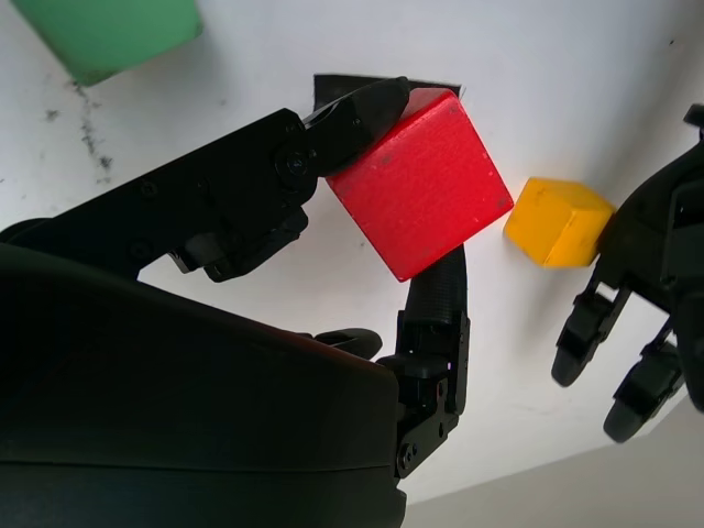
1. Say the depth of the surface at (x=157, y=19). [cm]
14
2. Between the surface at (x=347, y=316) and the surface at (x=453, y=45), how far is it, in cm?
20
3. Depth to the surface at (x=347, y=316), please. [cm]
35
